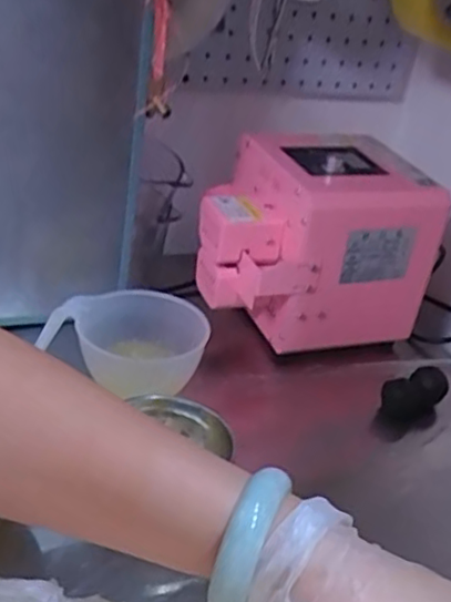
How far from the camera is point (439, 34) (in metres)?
0.814

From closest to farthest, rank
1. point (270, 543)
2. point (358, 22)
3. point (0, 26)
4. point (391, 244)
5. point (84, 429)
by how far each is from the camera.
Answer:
point (270, 543)
point (84, 429)
point (0, 26)
point (391, 244)
point (358, 22)

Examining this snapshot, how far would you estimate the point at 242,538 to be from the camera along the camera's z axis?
0.248 m

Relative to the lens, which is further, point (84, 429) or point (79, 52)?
point (79, 52)

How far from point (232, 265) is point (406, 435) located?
0.814 ft

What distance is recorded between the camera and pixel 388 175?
729 mm

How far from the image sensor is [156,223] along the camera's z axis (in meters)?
0.840

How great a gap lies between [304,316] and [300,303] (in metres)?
0.016

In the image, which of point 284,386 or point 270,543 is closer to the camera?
point 270,543

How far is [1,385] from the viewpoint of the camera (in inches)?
11.17

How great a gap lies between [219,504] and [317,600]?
0.050 metres

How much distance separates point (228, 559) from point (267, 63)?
74.8 cm

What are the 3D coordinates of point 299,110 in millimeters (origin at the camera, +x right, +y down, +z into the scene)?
(88, -221, 888)

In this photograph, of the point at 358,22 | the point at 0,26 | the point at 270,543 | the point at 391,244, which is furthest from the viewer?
the point at 358,22

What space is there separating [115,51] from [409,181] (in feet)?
0.987

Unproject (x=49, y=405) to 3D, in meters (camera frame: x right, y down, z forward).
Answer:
(-0.070, 0.042, 0.281)

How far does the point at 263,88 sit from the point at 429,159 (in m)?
0.232

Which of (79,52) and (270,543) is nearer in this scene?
(270,543)

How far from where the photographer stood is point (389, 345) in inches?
32.80

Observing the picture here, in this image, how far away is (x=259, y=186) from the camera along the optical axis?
788 mm

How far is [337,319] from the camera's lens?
755 mm

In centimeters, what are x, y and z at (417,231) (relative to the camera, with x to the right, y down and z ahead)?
(18.9, -6.6, 71.7)

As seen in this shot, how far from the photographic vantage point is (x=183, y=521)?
25.9cm
